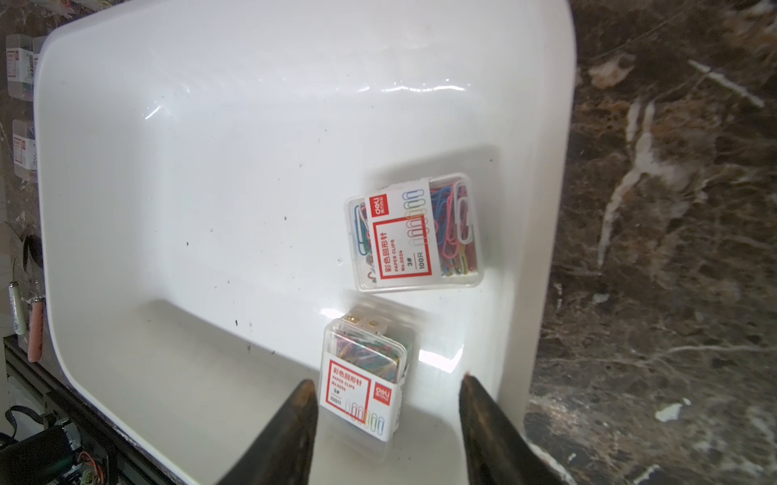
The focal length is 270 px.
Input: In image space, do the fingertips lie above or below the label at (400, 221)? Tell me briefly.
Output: The fingertips appear below the label at (400, 221) in the picture.
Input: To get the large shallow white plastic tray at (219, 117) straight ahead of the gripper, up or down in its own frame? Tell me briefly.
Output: You'd move up.
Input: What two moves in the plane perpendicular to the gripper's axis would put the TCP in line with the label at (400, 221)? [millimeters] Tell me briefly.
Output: You'd move 6 millimeters right and 35 millimeters up.
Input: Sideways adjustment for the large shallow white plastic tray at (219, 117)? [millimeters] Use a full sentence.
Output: Measured sideways from the fingers, the position of the large shallow white plastic tray at (219, 117) is 135 millimeters left.
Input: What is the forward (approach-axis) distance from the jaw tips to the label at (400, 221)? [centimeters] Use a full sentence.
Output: The approach depth from the fingertips to the label at (400, 221) is about 6.5 centimeters.
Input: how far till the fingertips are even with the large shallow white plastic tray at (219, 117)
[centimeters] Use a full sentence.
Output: The approach depth from the fingertips to the large shallow white plastic tray at (219, 117) is about 16.9 centimeters.
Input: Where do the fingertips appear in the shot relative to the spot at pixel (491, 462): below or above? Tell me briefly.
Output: The fingertips appear above the spot at pixel (491, 462) in the shot.
